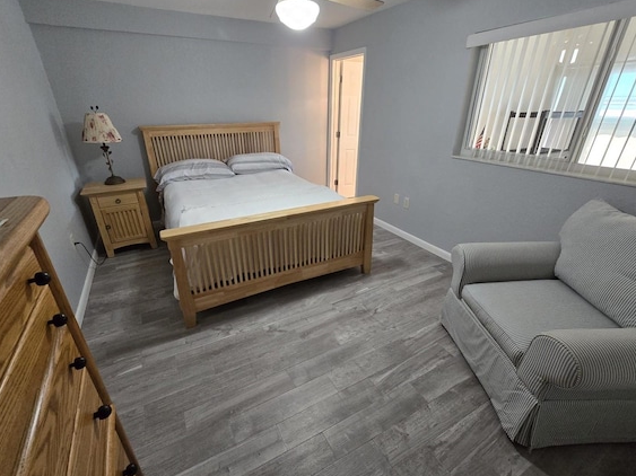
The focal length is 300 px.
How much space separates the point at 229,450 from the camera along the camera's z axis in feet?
4.32

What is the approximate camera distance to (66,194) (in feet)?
8.49

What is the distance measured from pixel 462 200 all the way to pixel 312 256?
4.82ft

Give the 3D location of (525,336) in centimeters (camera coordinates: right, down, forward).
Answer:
(93, 45, 133)

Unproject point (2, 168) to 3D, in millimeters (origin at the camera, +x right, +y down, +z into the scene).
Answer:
(-1679, -366, 1635)

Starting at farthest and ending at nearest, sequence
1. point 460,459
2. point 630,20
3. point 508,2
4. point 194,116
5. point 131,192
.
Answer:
point 194,116, point 131,192, point 508,2, point 630,20, point 460,459

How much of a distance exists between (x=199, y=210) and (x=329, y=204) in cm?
99

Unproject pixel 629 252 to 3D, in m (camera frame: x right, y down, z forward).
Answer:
(1.43, 0.07, 1.37)

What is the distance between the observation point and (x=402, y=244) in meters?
3.32

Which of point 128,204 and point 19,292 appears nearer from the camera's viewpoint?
point 19,292

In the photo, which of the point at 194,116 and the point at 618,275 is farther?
the point at 194,116

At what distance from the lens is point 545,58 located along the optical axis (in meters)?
2.07

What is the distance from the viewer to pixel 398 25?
3029 mm

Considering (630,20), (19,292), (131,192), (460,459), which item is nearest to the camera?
(19,292)

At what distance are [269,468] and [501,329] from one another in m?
1.22

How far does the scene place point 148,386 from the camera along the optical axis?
1610 millimetres

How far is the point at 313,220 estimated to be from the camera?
227cm

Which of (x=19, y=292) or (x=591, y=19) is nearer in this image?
(x=19, y=292)

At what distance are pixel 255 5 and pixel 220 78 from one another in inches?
35.7

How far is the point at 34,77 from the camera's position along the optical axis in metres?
2.48

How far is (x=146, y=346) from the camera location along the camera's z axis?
6.15ft

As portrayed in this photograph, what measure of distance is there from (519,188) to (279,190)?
76.7 inches

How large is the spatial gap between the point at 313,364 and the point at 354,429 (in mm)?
431
